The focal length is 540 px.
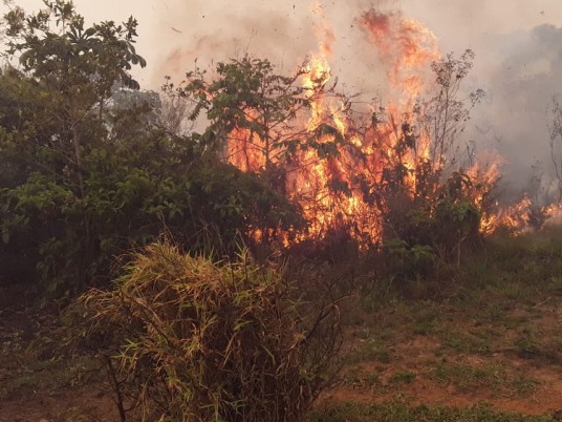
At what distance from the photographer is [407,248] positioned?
8505 mm

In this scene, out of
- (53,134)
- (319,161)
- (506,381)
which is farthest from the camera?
(319,161)

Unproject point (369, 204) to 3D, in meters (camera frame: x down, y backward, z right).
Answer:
(-0.12, -9.42, 1.58)

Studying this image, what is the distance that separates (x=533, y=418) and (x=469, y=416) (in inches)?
20.7

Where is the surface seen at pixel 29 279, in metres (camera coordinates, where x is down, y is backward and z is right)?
(1.04, -8.50, -3.79)

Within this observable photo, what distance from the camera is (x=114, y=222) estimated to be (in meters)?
7.41

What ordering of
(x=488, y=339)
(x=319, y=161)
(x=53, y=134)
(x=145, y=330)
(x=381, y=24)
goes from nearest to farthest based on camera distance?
(x=145, y=330) < (x=488, y=339) < (x=53, y=134) < (x=319, y=161) < (x=381, y=24)

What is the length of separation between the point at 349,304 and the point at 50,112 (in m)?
4.82

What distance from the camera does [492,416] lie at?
14.7 feet

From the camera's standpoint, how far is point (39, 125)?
756 centimetres

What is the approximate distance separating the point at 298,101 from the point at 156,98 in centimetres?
575

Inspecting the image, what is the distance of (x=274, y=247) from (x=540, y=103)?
60.8 feet

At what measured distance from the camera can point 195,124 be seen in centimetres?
1202

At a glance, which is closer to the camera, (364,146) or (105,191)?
(105,191)

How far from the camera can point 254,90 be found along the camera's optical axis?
9.04 metres

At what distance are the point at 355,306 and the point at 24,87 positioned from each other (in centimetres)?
538

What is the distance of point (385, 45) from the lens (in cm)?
1168

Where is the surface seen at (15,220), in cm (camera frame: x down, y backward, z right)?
(13, -779, -367)

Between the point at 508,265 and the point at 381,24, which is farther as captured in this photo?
the point at 381,24

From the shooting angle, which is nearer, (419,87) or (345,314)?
(345,314)

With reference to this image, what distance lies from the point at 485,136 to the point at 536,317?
16870mm

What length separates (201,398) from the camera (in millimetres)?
3274

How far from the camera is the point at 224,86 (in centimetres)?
906
